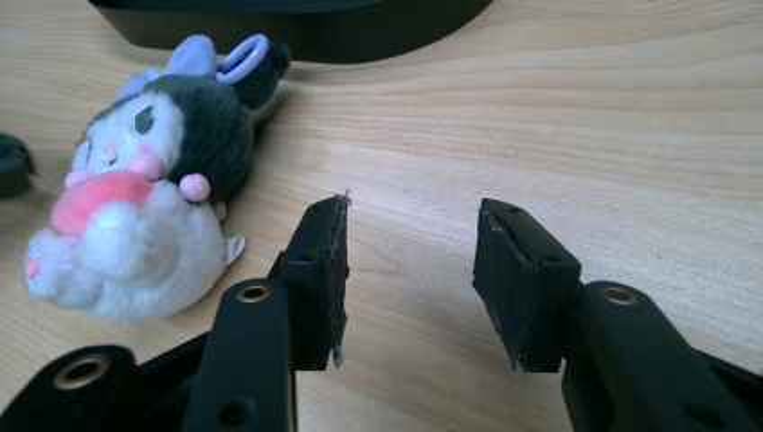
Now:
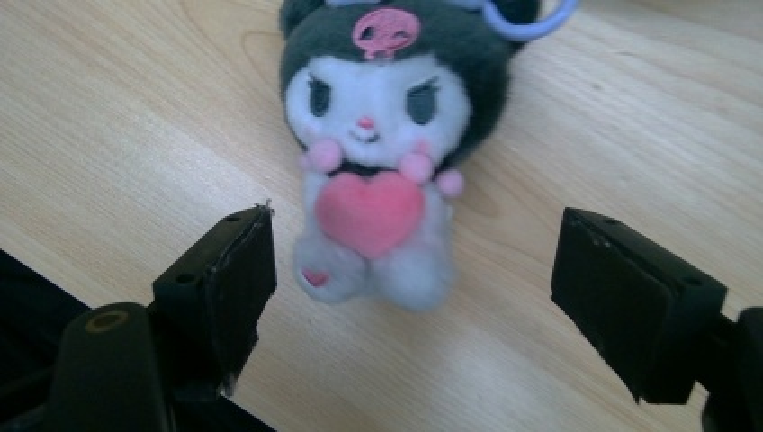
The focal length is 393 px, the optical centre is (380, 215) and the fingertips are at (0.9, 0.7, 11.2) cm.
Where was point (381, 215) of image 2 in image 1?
[93, 193]
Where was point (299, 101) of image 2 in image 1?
[80, 159]
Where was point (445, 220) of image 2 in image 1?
[183, 214]
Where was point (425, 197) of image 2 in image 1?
[153, 187]
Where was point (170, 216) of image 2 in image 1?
out of view
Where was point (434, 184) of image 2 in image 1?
[169, 183]
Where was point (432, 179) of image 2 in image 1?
[169, 178]
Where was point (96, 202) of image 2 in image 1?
out of view
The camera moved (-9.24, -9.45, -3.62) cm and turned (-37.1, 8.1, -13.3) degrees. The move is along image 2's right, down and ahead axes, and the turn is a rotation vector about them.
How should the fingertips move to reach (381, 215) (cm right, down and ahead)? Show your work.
Same point in image 1: (93, 193)
Lens distortion: small
Without the rotation = (93, 193) rotated by (37.1, -8.1, 13.3) degrees = (-103, -287)
Parallax in y = -287 − 215 = -502 px
Pixels from centre = -287 − 215 = -502 px
Depth = (focal length × move down − pixels from centre × move ahead) / parallax = (393 × (-9.45) − (-502) × (-3.62)) / (-502) = (-3713.85 − 1817.24) / (-502) = -5531.09 / (-502) = 11.0 cm
Right of the camera = (x − centre x) × depth / focal length = (381 − 380) × 11.0 / 393 = 0.0 cm
Down from the camera = (y − centre y) × depth / focal length = (215 − 215) × 11.0 / 393 = 0.0 cm
From the fingertips = (right, down, depth) − fingertips = (0.0, 0.0, 11.0) − (0.9, 0.7, 11.2) = (-0.9, -0.7, -0.2) cm
Is that point where the fingertips would close? yes
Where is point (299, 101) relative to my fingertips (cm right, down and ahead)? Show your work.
Same point in image 1: (80, 159)
Lens distortion: small
Without the rotation = (80, 159) rotated by (37.1, -8.1, 13.3) degrees = (-159, -390)
Parallax in y = -390 − 101 = -491 px
Pixels from centre = -390 − 215 = -605 px
Depth = (focal length × move down − pixels from centre × move ahead) / parallax = (393 × (-9.45) − (-605) × (-3.62)) / (-491) = (-3713.85 − 2190.1) / (-491) = -5903.95 / (-491) = 12.0 cm
Right of the camera = (x − centre x) × depth / focal length = (299 − 380) × 12.0 / 393 = -2.5 cm
Down from the camera = (y − centre y) × depth / focal length = (101 − 215) × 12.0 / 393 = -3.5 cm
From the fingertips = (right, down, depth) − fingertips = (-2.5, -3.5, 12.0) − (0.9, 0.7, 11.2) = (-3.4, -4.2, 0.8) cm
Is that point where the fingertips would close? no
